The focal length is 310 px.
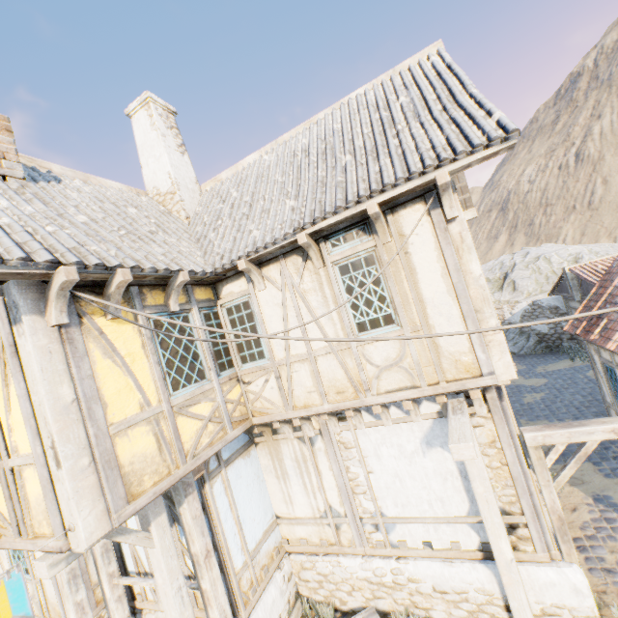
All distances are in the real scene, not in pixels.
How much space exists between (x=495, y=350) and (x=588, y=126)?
7108 cm

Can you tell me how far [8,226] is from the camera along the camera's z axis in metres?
3.47

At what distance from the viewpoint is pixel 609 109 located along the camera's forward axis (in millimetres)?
48375

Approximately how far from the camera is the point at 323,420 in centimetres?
606

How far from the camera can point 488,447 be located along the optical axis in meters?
4.98

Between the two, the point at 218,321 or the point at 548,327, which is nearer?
the point at 218,321

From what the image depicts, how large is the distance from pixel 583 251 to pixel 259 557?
94.1 feet

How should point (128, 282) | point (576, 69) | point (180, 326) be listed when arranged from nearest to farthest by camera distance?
point (128, 282)
point (180, 326)
point (576, 69)

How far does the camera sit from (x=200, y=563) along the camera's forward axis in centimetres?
493

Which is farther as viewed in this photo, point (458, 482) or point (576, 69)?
point (576, 69)

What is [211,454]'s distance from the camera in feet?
16.2

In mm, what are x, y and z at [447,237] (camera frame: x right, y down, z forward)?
(1967, -1021, 4387)

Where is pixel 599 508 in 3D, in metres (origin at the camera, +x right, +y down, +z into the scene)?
(6.18, 4.25, 6.58)

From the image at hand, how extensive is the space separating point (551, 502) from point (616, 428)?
1.46 meters

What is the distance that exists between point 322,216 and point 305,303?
1.49 metres

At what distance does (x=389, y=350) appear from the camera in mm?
4887

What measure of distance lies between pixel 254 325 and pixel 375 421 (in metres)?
2.84

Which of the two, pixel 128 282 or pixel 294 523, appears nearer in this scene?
pixel 128 282

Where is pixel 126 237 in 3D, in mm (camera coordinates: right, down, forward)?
(-2987, -1180, 5070)

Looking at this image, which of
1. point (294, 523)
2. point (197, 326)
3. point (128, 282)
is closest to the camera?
point (197, 326)

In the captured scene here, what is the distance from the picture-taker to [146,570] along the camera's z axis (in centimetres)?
623

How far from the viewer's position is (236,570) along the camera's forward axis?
216 inches

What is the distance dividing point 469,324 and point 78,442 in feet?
16.8
